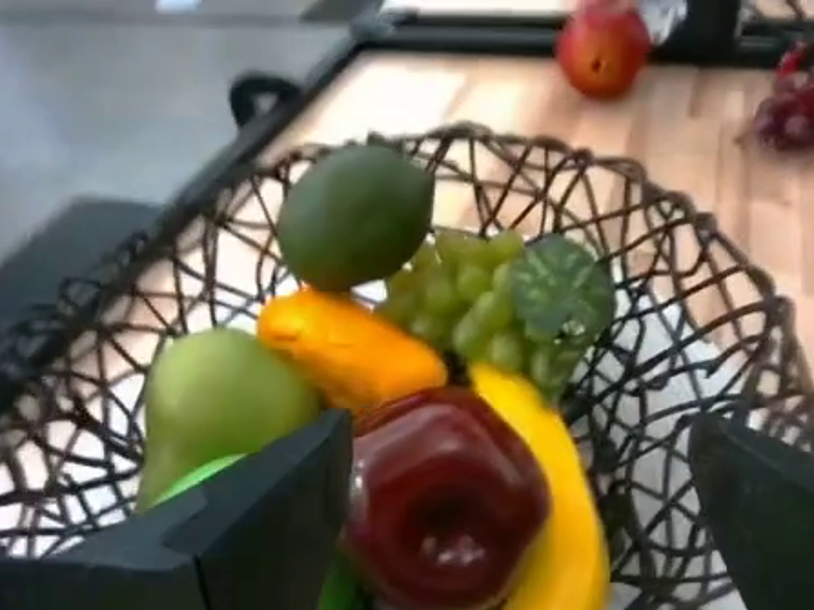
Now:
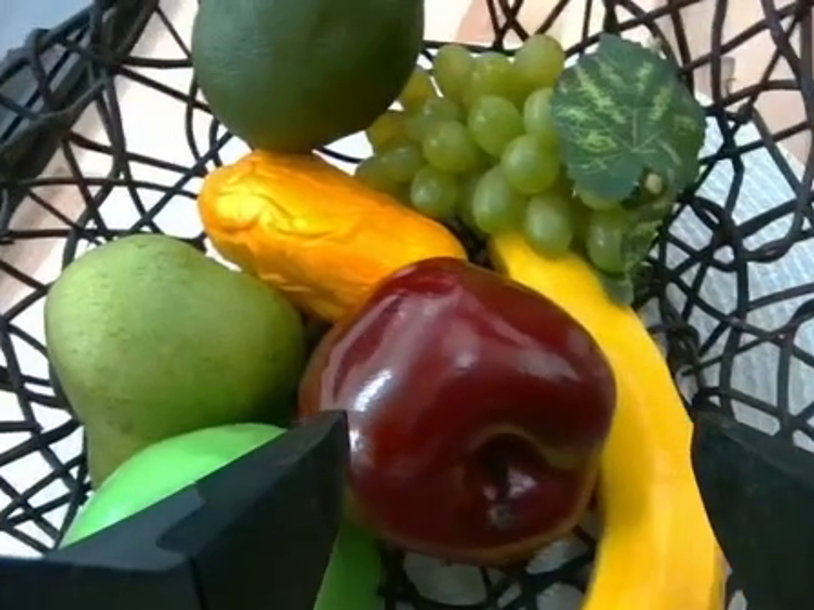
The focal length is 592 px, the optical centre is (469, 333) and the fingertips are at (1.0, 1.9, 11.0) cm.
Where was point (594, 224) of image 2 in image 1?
[536, 354]
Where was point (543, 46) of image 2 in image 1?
[510, 236]
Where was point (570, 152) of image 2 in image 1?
[520, 301]
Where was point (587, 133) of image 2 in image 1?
[531, 290]
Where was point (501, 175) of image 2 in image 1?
[474, 316]
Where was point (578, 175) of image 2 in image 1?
[525, 317]
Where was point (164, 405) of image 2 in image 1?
[216, 445]
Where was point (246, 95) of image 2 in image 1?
[309, 251]
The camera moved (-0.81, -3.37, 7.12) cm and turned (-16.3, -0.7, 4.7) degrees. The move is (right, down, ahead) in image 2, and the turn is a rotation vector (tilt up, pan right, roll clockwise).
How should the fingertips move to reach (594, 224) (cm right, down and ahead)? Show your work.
Same point in image 1: (536, 354)
Lens distortion: small
With the camera's turn undone = (536, 354) rotated by (16.3, 0.7, -4.7) degrees = (540, 176)
Parallax in x = 540 - 594 = -54 px
Pixels from centre = 540 - 469 = 71 px
Depth = (focal length * move right - pixels from centre * move ahead) / parallax = (592 * (-0.81) - 71 * 7.12) / (-54) = (-479.52 - 505.52) / (-54) = -985.04 / (-54) = 18.2 cm
Right of the camera = (x - centre x) * depth / focal length = (594 - 469) * 18.2 / 592 = 3.8 cm
Down from the camera = (y - centre y) * depth / focal length = (224 - 333) * 18.2 / 592 = -3.4 cm
Offset = (right, down, depth) - fingertips = (3.8, -3.4, 18.2) - (1.0, 1.9, 11.0) = (2.8, -5.3, 7.2) cm
Would the fingertips close on that exact spot? no
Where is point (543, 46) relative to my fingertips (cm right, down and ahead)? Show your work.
Same point in image 1: (510, 236)
Lens distortion: small
With the camera's turn undone = (510, 236) rotated by (16.3, 0.7, -4.7) degrees = (505, 45)
Parallax in x = 505 - 543 = -38 px
Pixels from centre = 505 - 469 = 36 px
Depth = (focal length * move right - pixels from centre * move ahead) / parallax = (592 * (-0.81) - 36 * 7.12) / (-38) = (-479.52 - 256.32) / (-38) = -735.84 / (-38) = 19.4 cm
Right of the camera = (x - centre x) * depth / focal length = (543 - 469) * 19.4 / 592 = 2.4 cm
Down from the camera = (y - centre y) * depth / focal length = (46 - 333) * 19.4 / 592 = -9.4 cm
Offset = (right, down, depth) - fingertips = (2.4, -9.4, 19.4) - (1.0, 1.9, 11.0) = (1.4, -11.3, 8.4) cm
Would the fingertips close on that exact spot? no
